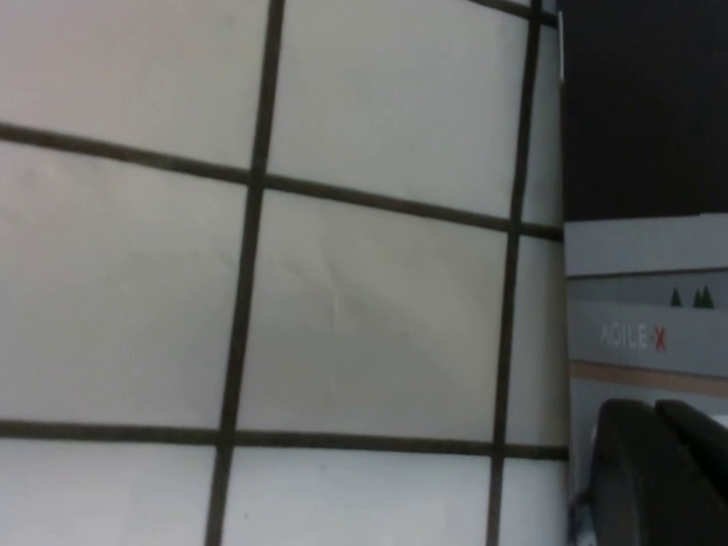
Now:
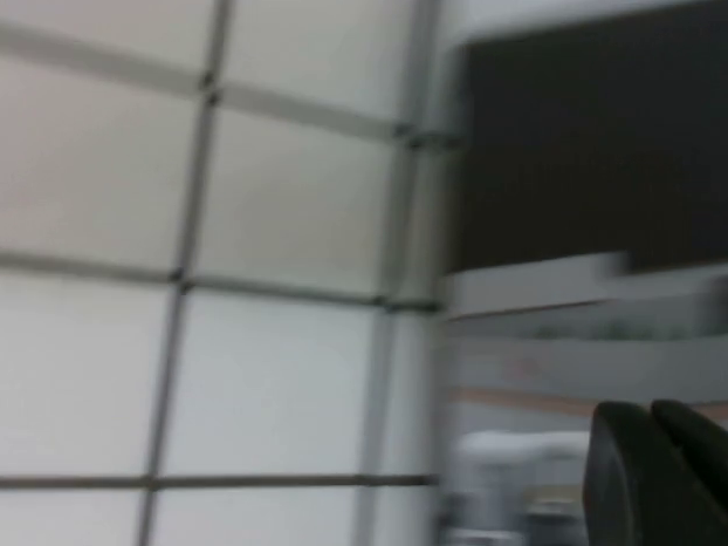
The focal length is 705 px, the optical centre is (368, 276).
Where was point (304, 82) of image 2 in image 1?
out of view
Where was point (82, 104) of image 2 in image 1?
out of view
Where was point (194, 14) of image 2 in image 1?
out of view
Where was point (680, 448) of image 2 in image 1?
on the gripper
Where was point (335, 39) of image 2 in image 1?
out of view
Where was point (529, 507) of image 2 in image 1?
hidden
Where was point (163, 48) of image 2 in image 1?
out of view
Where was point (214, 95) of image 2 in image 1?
out of view
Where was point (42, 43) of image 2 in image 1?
out of view
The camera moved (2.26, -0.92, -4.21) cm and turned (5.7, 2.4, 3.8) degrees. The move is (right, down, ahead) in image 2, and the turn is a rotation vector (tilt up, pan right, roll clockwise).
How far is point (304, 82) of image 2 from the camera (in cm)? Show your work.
In image 1: out of view, so can't triangulate
Depth ~ 19.1 cm
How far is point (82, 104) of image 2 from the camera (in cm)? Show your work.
In image 1: out of view, so can't triangulate
Depth ~ 16.6 cm
